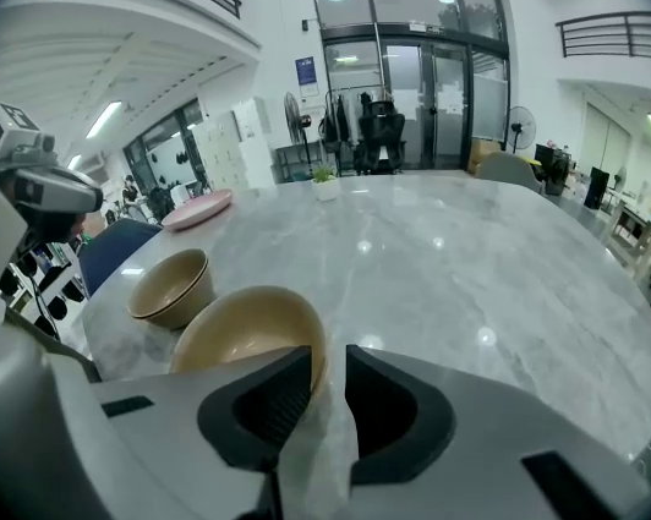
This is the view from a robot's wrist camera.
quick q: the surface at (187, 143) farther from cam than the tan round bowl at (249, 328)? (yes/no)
Yes
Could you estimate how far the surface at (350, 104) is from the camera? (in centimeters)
226.8 centimeters
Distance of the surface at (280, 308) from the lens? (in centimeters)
15.3 centimeters
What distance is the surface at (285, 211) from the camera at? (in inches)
16.1 inches
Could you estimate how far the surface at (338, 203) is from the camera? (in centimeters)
39.2 centimeters
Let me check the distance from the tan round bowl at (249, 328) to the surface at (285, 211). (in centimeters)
30.6 centimeters
